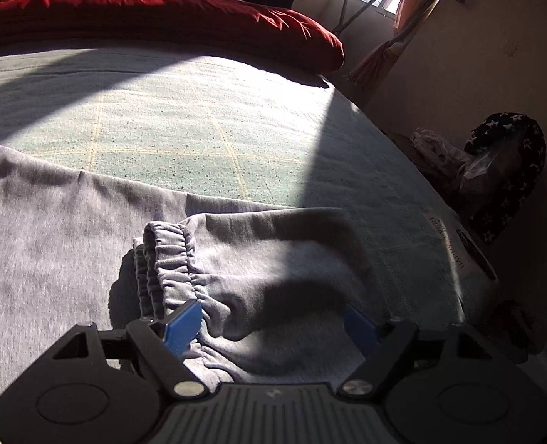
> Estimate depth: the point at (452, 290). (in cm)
It's roughly 37.0 centimeters from the lens.
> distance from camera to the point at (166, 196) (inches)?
It's about 9.1 inches away.
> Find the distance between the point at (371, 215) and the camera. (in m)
It's 0.384 meters away.
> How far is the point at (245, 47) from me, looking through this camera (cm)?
Maybe 71.7 centimeters.
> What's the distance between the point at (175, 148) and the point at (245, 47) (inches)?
23.5 inches
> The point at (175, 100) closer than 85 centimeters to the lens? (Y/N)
Y.
